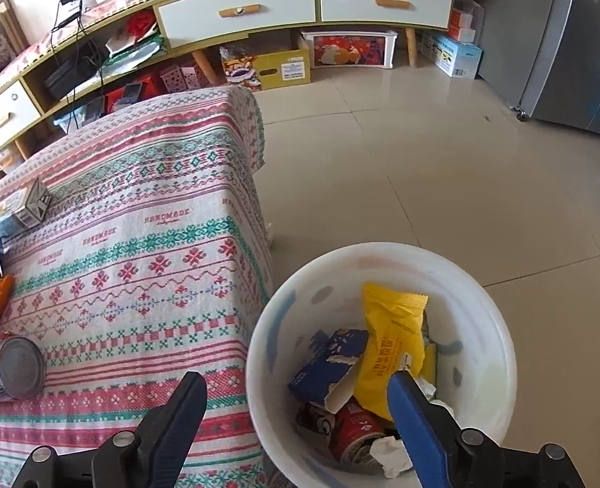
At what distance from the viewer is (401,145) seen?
0.768 m

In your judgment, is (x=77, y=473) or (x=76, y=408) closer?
(x=77, y=473)

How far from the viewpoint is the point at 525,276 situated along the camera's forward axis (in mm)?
547

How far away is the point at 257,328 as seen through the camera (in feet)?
0.649

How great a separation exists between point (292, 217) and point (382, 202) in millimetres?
198

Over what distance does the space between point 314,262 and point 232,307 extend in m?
0.067

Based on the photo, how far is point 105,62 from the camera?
785mm

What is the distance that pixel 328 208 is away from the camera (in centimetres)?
65.6

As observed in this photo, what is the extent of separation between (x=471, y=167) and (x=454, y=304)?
0.649 metres

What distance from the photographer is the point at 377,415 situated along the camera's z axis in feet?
0.803

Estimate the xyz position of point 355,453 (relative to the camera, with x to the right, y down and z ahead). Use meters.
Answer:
(0.049, 0.178, 0.220)

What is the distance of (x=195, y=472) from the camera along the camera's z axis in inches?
5.63

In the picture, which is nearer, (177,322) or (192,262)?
(177,322)

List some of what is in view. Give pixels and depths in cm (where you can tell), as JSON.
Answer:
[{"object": "low cabinet", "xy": [246, 11]}, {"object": "white bin", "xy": [488, 319], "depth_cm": 19.4}, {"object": "yellow packet", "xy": [390, 344], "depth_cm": 24.7}, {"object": "white tissue", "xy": [390, 455], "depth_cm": 19.8}, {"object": "grey fridge", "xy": [599, 42]}]

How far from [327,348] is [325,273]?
0.390 feet

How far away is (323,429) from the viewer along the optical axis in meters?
0.249

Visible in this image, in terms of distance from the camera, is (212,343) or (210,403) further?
(212,343)

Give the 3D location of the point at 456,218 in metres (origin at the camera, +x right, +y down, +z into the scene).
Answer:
(0.345, -0.068, 0.629)
